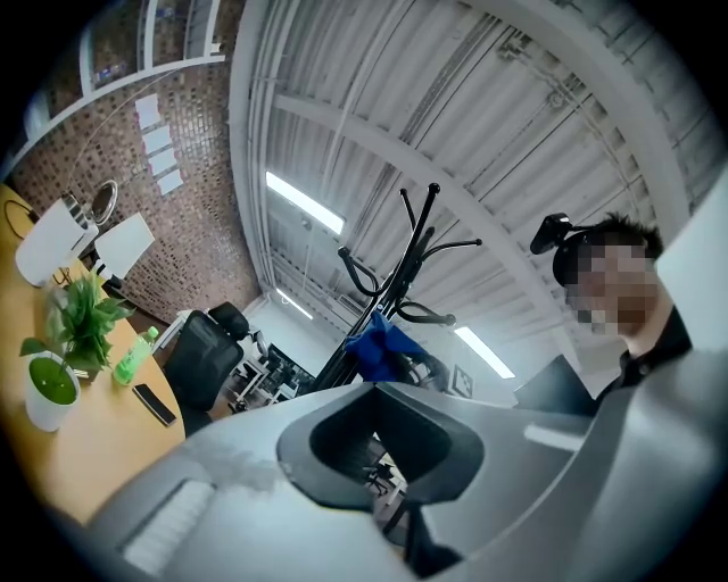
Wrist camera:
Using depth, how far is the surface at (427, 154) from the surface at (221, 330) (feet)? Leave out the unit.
7.5
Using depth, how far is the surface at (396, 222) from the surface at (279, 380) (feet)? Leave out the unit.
17.2
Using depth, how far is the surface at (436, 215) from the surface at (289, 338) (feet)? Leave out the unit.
15.6
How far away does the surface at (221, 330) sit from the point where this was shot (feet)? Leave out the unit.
3.4
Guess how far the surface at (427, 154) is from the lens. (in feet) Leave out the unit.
4.2
